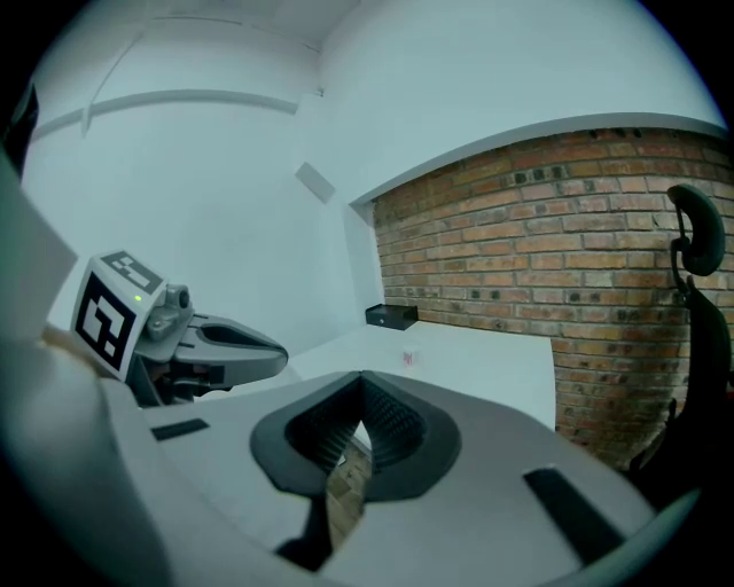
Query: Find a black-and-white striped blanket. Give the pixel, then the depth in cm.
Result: I don't see any black-and-white striped blanket in this image.
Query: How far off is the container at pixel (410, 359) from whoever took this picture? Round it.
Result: The camera sees the container at pixel (410, 359) at a depth of 49 centimeters.
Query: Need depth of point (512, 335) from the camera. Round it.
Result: Along the camera's viewing axis, point (512, 335) is 52 centimeters out.
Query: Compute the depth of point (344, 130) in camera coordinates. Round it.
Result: Point (344, 130) lies at roughly 73 centimeters from the camera.
